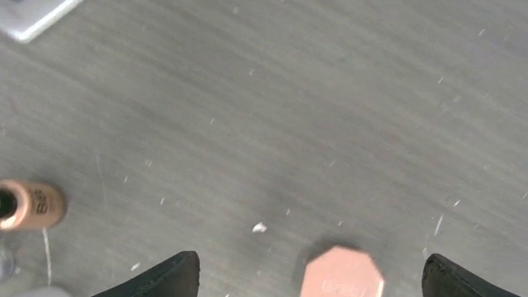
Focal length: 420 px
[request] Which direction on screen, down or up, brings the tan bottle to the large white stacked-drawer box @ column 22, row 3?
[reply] up
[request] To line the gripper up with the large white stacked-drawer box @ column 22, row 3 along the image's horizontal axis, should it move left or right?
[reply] left
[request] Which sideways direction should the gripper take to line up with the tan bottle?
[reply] left
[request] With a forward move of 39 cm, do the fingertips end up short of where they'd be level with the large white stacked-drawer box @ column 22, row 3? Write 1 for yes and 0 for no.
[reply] 0
